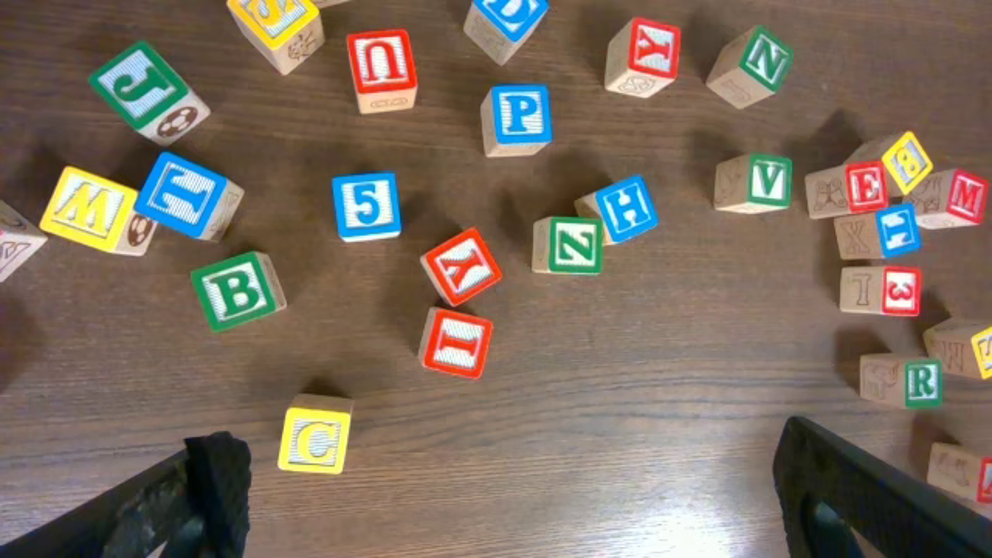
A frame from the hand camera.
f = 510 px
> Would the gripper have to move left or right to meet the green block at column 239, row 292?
Left
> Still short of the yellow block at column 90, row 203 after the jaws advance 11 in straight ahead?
No
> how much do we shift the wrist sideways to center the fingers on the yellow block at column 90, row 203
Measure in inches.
Left by 7.0 in
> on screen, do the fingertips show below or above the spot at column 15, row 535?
Above
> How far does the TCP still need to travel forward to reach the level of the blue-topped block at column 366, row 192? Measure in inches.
6.6 in
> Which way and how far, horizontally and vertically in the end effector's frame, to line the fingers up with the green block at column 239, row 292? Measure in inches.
Left by 4.7 in, down by 1.4 in
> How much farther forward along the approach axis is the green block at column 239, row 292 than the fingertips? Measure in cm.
13.5 cm
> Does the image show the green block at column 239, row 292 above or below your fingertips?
Above
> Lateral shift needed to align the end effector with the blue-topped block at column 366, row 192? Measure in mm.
Left by 63 mm
